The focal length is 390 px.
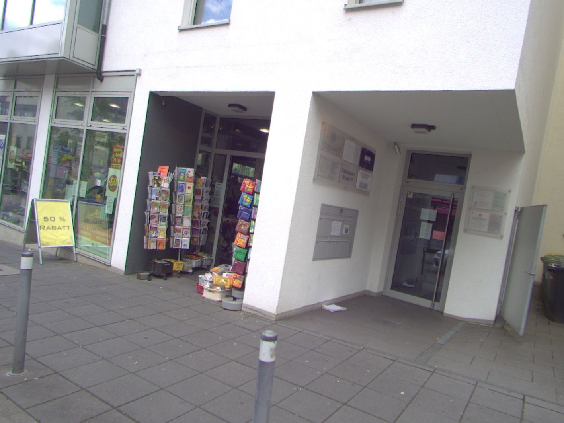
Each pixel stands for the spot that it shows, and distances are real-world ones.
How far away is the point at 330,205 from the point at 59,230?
5267 millimetres

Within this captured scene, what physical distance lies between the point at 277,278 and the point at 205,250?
11.8 feet

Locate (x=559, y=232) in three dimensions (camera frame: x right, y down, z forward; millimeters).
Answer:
(8616, 639, 11678)

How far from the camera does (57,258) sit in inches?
318

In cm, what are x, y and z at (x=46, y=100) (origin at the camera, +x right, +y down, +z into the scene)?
(-504, -228, 883)

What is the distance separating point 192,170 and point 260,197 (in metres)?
2.04

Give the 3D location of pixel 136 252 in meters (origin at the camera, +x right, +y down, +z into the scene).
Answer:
(-2.56, 0.71, 7.08)

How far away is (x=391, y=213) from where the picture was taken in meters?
7.51

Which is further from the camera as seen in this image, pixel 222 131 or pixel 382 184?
pixel 222 131

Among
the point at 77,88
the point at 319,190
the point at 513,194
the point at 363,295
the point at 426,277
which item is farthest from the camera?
the point at 426,277

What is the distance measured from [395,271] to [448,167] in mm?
3098

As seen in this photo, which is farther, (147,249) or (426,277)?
(426,277)

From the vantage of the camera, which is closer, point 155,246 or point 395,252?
point 155,246

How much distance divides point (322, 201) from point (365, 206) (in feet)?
5.11

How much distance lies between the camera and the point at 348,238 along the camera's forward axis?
6473 mm

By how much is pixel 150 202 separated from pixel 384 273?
4.53 metres

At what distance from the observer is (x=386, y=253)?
7628 millimetres

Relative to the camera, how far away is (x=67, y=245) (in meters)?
7.74

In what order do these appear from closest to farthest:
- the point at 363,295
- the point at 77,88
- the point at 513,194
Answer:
1. the point at 513,194
2. the point at 363,295
3. the point at 77,88

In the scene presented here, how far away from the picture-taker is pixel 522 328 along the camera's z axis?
17.2 feet

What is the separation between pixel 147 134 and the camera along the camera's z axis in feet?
22.7

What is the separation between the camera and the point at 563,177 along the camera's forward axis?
1170 cm

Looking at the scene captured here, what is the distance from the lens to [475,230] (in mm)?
6592
